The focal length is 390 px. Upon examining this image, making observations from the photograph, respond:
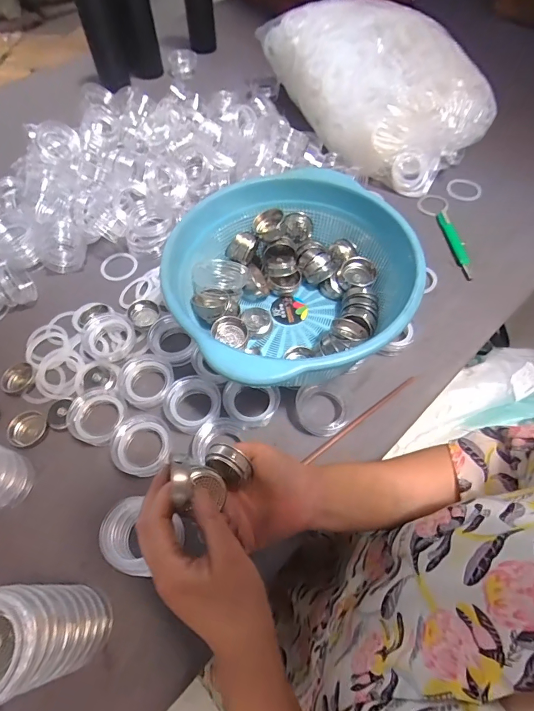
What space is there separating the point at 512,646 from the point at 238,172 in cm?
70.8

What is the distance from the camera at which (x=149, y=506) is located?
26.9 centimetres

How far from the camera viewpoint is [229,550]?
26.5 centimetres

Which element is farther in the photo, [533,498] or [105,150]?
[105,150]

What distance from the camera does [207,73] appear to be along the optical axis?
94.8cm

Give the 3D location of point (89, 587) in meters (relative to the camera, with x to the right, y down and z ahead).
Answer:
(-0.179, 0.234, 0.387)

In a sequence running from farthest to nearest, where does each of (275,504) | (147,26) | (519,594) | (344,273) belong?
(147,26) > (344,273) > (275,504) > (519,594)

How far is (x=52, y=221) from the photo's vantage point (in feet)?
1.950

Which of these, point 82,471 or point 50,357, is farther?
point 50,357

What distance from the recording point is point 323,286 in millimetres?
532

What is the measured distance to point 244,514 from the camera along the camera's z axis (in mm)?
346

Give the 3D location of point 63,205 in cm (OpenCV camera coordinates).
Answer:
(-31.6, -23.3, 59.2)

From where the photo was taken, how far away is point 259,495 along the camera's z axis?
34.2cm

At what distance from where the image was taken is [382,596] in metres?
0.289

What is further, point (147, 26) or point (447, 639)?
point (147, 26)

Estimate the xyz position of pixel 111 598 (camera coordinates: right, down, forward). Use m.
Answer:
(-0.159, 0.249, 0.396)

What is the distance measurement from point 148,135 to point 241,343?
0.475m

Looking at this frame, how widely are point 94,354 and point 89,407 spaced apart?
7.3 cm

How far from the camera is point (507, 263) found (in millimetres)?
642

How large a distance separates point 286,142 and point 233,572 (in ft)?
2.202

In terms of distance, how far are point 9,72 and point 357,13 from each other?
1.691m

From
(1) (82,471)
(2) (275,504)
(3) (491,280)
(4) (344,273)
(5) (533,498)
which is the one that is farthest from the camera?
(3) (491,280)

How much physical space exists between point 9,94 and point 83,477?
96.6cm
